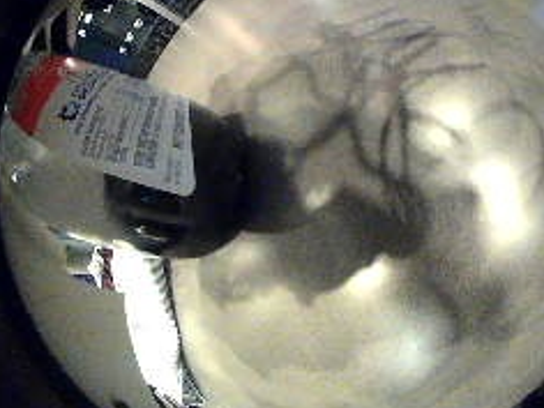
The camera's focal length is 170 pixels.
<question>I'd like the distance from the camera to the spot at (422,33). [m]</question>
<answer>0.04 meters.</answer>
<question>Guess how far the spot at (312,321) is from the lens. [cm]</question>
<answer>7 centimeters.</answer>
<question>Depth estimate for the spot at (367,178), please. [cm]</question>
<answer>6 centimeters.</answer>
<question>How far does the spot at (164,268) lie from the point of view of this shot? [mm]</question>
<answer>163 millimeters.</answer>
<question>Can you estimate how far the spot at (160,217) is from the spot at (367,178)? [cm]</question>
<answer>9 centimeters.</answer>
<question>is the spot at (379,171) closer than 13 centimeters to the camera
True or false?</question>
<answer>True.</answer>
